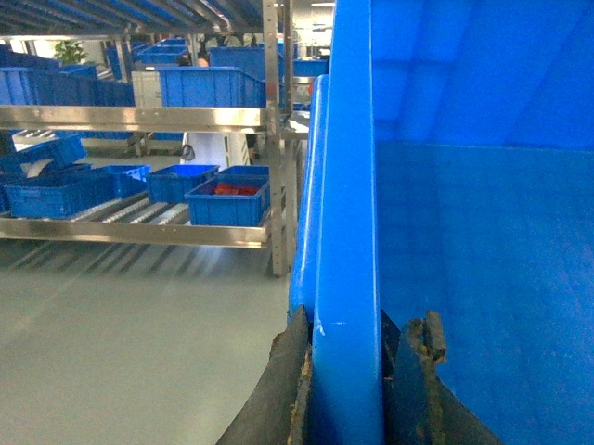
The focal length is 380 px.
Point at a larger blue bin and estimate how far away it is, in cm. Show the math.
Location: (187, 85)
Edges: (210, 105), (211, 67)
Apparent span = √((211 − 210)² + (105 − 67)²) = 38 px
Real span ≈ 14.3 cm
Distance from the camera = focal length × real span ÷ apparent span = 380 × 14.3 ÷ 38 = 143.0 cm
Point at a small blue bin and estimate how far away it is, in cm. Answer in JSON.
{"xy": [211, 209], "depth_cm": 176.7}
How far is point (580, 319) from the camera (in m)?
0.246
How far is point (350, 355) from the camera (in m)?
0.077
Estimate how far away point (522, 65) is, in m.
0.240
